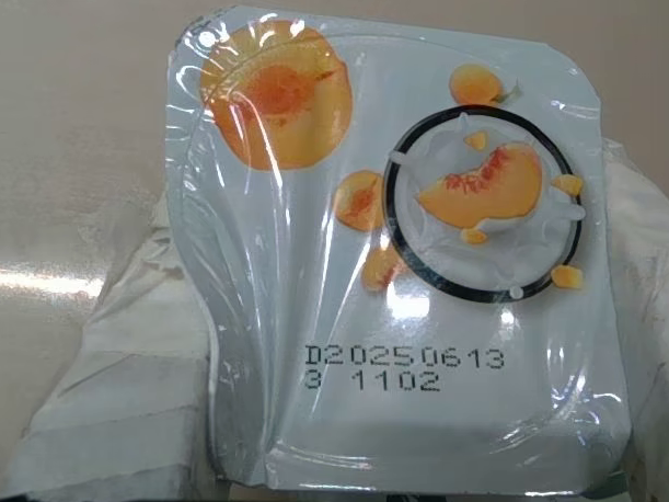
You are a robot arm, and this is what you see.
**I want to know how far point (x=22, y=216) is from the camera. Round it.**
0.16 metres

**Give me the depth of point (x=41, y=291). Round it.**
0.16 metres

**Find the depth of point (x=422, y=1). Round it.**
0.18 metres

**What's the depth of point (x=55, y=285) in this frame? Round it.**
0.16 metres

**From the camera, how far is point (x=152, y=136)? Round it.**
0.16 metres

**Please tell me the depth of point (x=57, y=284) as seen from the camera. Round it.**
0.16 metres

